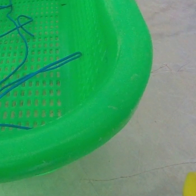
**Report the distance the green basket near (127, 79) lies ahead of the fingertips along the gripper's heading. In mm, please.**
9

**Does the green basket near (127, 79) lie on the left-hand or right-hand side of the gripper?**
right

